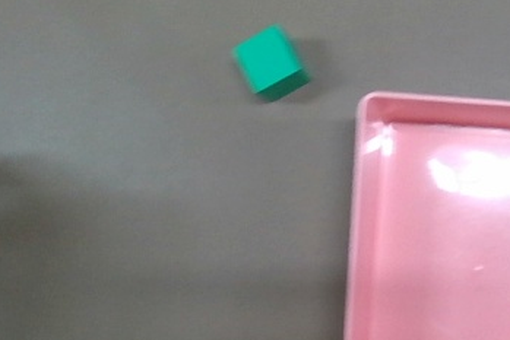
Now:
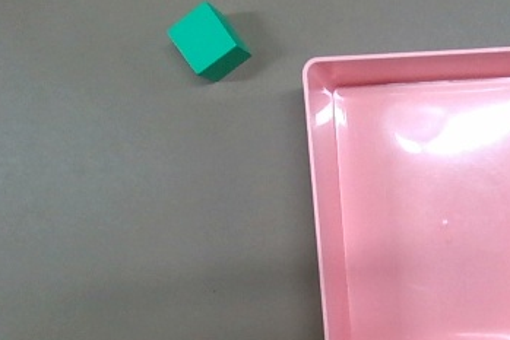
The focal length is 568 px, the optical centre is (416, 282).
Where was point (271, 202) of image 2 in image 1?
[308, 224]
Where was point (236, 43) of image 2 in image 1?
[298, 67]
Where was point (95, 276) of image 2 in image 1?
[127, 274]
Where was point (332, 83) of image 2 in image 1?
[386, 118]
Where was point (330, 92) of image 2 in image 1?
[382, 126]
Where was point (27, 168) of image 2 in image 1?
[79, 161]
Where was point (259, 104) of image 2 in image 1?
[311, 128]
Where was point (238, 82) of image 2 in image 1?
[295, 105]
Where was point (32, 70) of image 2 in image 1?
[101, 69]
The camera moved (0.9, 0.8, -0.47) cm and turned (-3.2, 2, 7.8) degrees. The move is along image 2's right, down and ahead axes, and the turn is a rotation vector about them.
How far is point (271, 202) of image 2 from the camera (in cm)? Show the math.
Match in image 1: (308, 224)
Lens distortion: small
Corrected for the turn = (308, 224) rotated by (3.2, -2, -7.8) degrees = (277, 208)
Parallax in x = 277 - 271 = 6 px, too small to triangulate
Estimated depth: about 61.3 cm
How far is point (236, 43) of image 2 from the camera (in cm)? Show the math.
Match in image 1: (298, 67)
Lens distortion: small
Corrected for the turn = (298, 67) rotated by (3.2, -2, -7.8) degrees = (243, 48)
Parallax in x = 243 - 236 = 7 px, too small to triangulate
Estimated depth: about 53.7 cm
